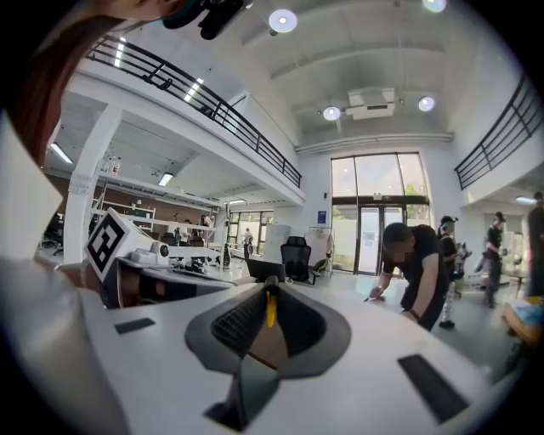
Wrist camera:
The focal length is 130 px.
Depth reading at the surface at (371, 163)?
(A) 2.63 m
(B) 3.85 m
B
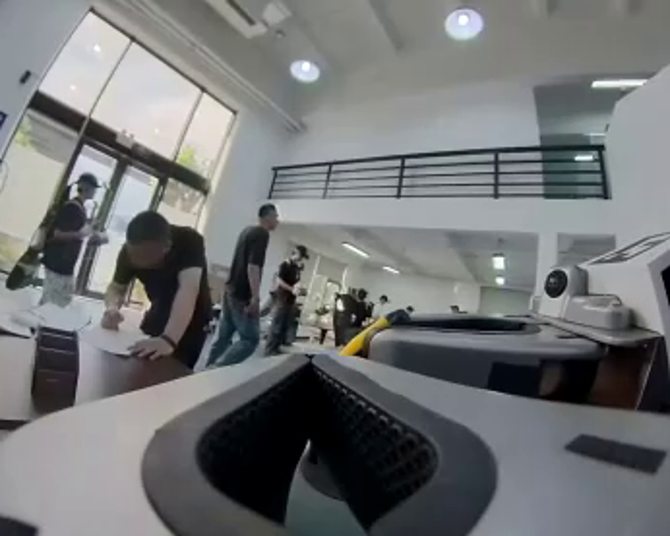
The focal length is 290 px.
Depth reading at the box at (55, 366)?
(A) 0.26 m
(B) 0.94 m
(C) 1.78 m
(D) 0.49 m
D
